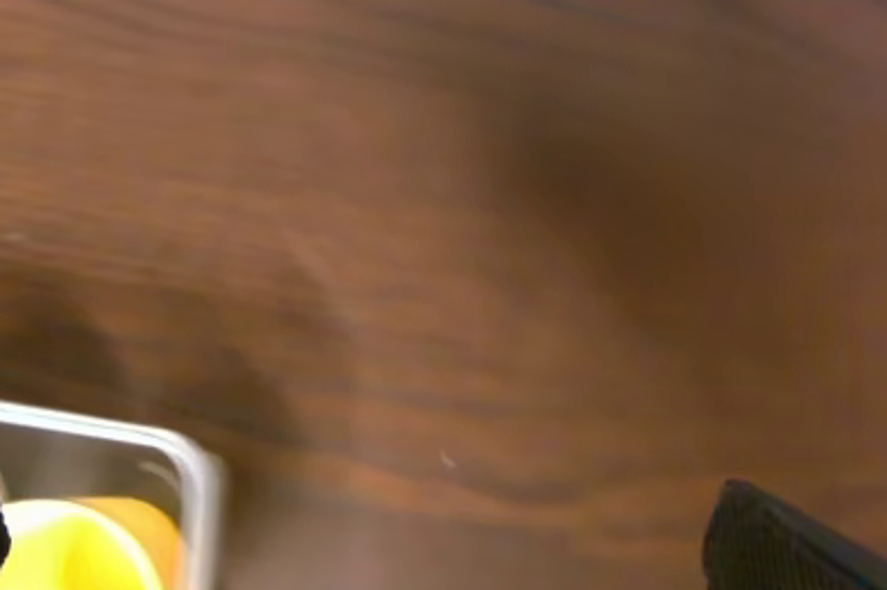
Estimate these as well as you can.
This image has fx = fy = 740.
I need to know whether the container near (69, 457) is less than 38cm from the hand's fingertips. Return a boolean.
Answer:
true
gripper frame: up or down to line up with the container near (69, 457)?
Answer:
down
